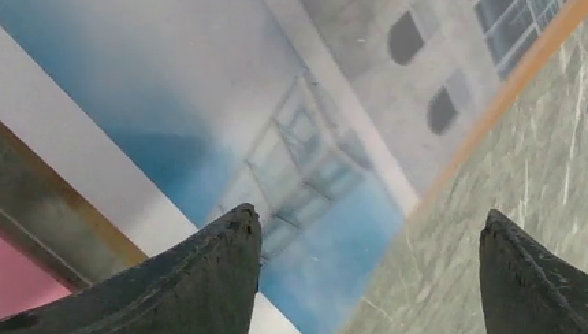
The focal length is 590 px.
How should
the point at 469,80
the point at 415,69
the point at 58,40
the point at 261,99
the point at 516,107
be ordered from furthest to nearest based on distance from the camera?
1. the point at 516,107
2. the point at 469,80
3. the point at 415,69
4. the point at 261,99
5. the point at 58,40

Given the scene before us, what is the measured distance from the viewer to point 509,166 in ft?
0.964

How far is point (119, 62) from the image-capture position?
170 millimetres

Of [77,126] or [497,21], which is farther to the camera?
[497,21]

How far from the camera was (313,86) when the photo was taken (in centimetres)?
20.7

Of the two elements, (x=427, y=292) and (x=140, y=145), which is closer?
(x=140, y=145)

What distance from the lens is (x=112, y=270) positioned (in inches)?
7.24

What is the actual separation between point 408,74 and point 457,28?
0.035 meters

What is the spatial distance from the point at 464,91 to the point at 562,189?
12.4cm

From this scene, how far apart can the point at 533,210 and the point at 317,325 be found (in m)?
0.153

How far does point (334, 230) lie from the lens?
22.8 cm

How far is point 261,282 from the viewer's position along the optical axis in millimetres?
215

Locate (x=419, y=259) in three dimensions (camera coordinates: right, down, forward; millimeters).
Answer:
(58, 42, 266)

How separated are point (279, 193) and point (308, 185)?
0.012m

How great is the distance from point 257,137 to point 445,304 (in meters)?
0.143

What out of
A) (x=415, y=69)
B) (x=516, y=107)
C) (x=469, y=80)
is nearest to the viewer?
(x=415, y=69)

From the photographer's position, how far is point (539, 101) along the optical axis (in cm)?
29.8

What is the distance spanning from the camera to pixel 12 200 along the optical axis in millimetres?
165

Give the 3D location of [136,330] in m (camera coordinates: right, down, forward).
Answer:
(-0.020, 0.021, 0.082)

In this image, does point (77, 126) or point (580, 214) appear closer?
point (77, 126)

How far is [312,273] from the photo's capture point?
228 millimetres

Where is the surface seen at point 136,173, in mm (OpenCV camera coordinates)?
(-44, 2, 181)

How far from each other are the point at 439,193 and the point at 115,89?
0.151 m
